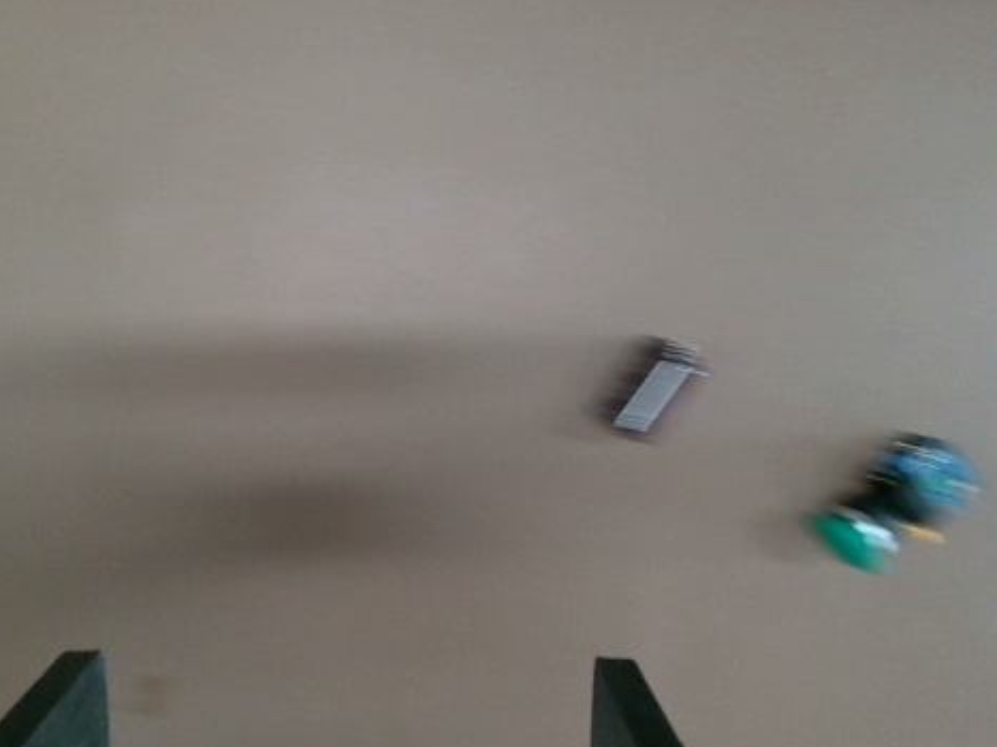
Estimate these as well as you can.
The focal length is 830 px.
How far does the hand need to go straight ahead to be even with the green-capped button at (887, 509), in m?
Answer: Something like 0.274 m.
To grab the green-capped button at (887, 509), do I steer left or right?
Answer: Right, judging by the image.
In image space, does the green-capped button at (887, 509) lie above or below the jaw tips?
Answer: In the picture, the green-capped button at (887, 509) is above the jaw tips.
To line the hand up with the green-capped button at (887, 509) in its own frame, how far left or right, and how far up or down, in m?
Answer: Go 0.271 m right and 0.046 m down.
